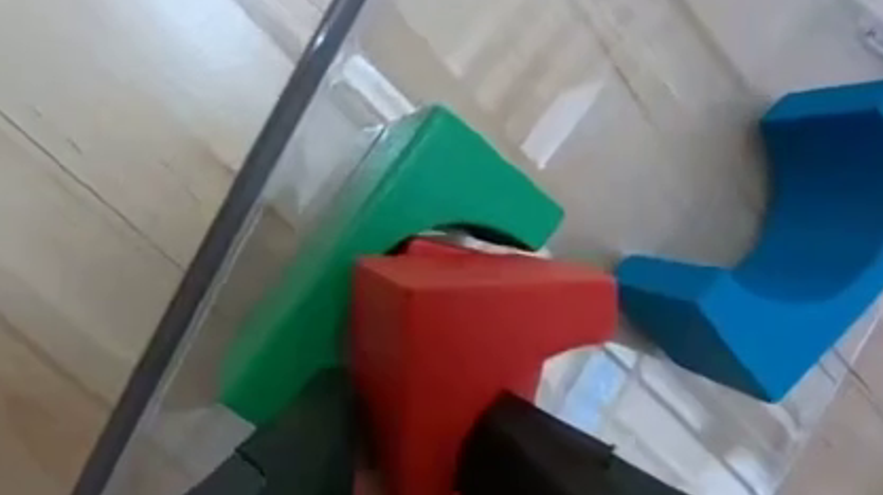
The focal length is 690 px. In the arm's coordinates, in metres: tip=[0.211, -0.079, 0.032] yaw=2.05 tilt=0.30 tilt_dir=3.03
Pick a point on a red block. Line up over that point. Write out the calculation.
Red block: pixel (447, 402)
Where the gripper would land: (411, 393)
Error right in the picture ≈ -0.002 m
Error up in the picture ≈ 0.005 m
Picture right, in the arm's axes = (cos(yaw), sin(yaw)) = (cos(2.05), sin(2.05)) = (-0.461, 0.887)
Picture up, in the arm's axes = (-sin(yaw), cos(yaw)) = (-0.887, -0.461)
Move = error right × picture right + error up × picture up = -0.002 × (-0.461, 0.887) + 0.005 × (-0.887, -0.461) = (-0.004, -0.004) m
New position = tip + move = (0.211, -0.079) + (-0.004, -0.004) = (0.207, -0.083) m
Length of the move = √((-0.004)² + (-0.004)²) = 0.006 m
Lined up before moving (within 0.02 m)? 0.006 < 0.02, so yes
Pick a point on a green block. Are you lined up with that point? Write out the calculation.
Green block: pixel (384, 195)
Where the gripper would land: (411, 393)
Error right in the picture ≈ -0.003 m
Error up in the picture ≈ 0.031 m
Picture right, in the arm's axes = (cos(yaw), sin(yaw)) = (cos(2.05), sin(2.05)) = (-0.461, 0.887)
Picture up, in the arm's axes = (-sin(yaw), cos(yaw)) = (-0.887, -0.461)
Move = error right × picture right + error up × picture up = -0.003 × (-0.461, 0.887) + 0.031 × (-0.887, -0.461) = (-0.026, -0.017) m
New position = tip + move = (0.211, -0.079) + (-0.026, -0.017) = (0.185, -0.096) m
Length of the move = √((-0.026)² + (-0.017)²) = 0.031 m
Lined up (within 0.02 m)? 0.031 ≥ 0.02, so no
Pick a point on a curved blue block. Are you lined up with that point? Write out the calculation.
Curved blue block: pixel (807, 233)
Where the gripper would land: (411, 393)
Error right in the picture ≈ 0.098 m
Error up in the picture ≈ 0.024 m
Picture right, in the arm's axes = (cos(yaw), sin(yaw)) = (cos(2.05), sin(2.05)) = (-0.461, 0.887)
Picture up, in the arm's axes = (-sin(yaw), cos(yaw)) = (-0.887, -0.461)
Move = error right × picture right + error up × picture up = 0.098 × (-0.461, 0.887) + 0.024 × (-0.887, -0.461) = (-0.066, 0.076) m
New position = tip + move = (0.211, -0.079) + (-0.066, 0.076) = (0.145, -0.003) m
Length of the move = √((-0.066)² + 0.076²) = 0.101 m
Lined up (within 0.02 m)? 0.101 ≥ 0.02, so no
